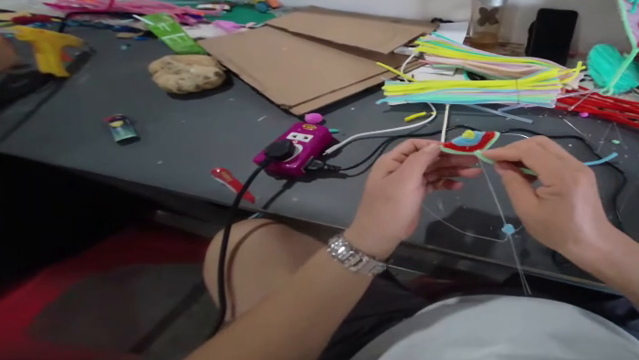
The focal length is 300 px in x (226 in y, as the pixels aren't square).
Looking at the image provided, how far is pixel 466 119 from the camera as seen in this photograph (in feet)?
1.434

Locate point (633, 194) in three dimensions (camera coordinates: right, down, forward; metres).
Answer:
(0.401, 0.045, 0.288)

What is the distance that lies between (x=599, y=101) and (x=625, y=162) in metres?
0.163

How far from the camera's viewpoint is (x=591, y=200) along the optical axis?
0.161m

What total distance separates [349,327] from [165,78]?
1.858ft

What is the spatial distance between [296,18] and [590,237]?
798 millimetres

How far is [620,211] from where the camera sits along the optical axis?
28.6 cm

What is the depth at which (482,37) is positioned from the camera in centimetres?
50.2

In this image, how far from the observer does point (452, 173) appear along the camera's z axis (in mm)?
291

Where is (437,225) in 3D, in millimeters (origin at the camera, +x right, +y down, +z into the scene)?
(132, 79, 358)

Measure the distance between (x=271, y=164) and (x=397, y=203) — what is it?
0.240 m

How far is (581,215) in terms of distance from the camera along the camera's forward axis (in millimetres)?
161

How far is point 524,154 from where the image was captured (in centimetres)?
18.2

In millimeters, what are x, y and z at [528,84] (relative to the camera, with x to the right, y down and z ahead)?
(310, -197, 379)

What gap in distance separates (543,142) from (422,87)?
32.7 centimetres

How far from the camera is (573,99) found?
37.6 centimetres

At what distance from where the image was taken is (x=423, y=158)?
261 millimetres
